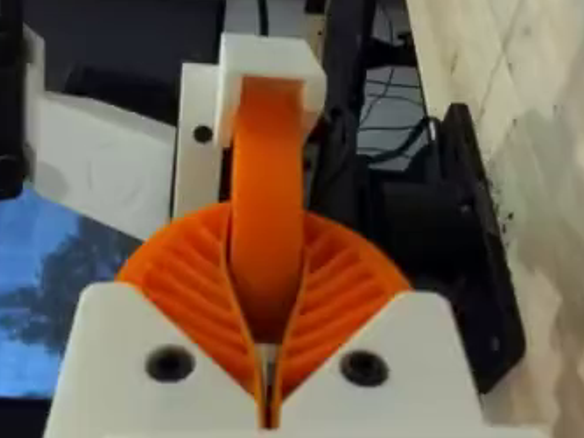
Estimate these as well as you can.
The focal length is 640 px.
How far away from the viewer does pixel (x=76, y=207) sit in cm? Digits only.
31.7

What's the camera's distance to pixel (x=9, y=127) in cm? Digits only.
31.2

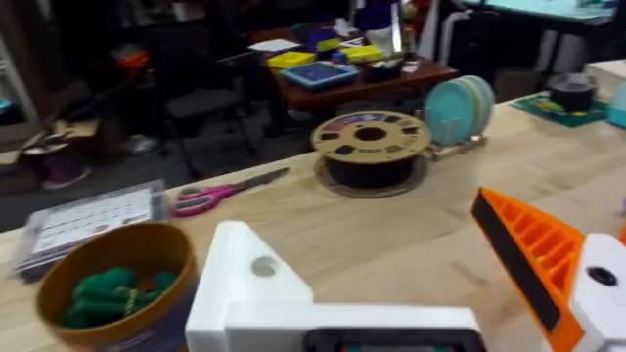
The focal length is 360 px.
How far away from the viewer does pixel (x=500, y=162) sit in cm? Digits only.
61.9

What's the camera's distance to pixel (x=602, y=179) in cm? Digits only.
55.1

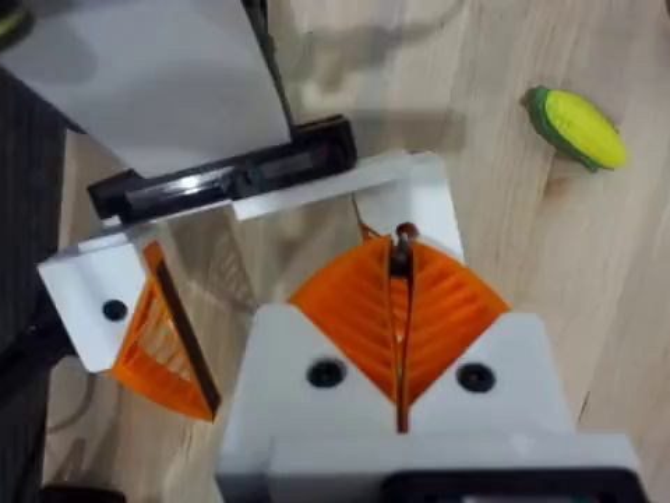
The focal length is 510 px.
How far away from the viewer does pixel (x=291, y=257) sit in cm? Digits only.
40.6

What's the camera's distance to pixel (x=161, y=303) in cm? Digits only.
23.7

